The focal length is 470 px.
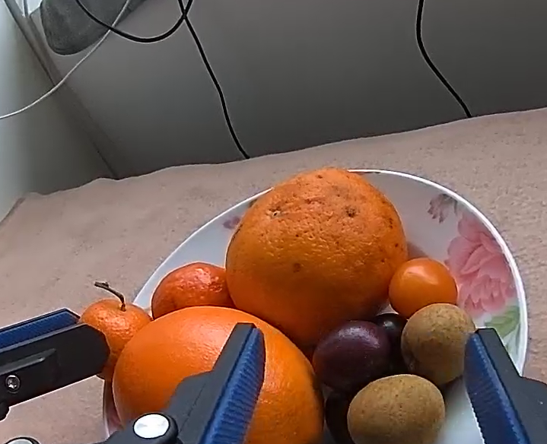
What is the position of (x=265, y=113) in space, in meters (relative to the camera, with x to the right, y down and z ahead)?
(-0.010, -0.112, 0.477)

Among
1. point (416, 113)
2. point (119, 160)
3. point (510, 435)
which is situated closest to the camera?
point (510, 435)

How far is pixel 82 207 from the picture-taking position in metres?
0.421

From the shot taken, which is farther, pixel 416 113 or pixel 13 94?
pixel 13 94

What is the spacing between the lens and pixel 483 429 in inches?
3.44

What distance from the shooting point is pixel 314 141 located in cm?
48.0

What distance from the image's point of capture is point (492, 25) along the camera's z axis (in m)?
0.331

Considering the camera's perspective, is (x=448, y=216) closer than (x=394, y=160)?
Yes

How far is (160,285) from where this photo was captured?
0.198 metres

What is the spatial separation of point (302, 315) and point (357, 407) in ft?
0.134

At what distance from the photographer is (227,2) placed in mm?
406

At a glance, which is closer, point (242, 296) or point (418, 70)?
point (242, 296)

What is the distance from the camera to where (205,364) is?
0.133 m

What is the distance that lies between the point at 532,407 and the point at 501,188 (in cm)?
16.4

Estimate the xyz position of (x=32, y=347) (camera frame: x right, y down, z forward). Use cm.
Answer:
(-8.4, 4.1, 14.0)

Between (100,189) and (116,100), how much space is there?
0.176m

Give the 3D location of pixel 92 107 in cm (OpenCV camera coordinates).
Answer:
(-24.8, -15.0, 58.4)

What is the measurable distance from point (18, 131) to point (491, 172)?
555 millimetres

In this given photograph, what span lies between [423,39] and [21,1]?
20.27 inches

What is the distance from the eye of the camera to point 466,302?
15.6 centimetres

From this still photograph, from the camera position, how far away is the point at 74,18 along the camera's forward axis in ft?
1.593

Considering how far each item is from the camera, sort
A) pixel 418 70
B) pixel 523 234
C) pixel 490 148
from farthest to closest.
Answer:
1. pixel 418 70
2. pixel 490 148
3. pixel 523 234

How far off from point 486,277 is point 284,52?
1.081 feet
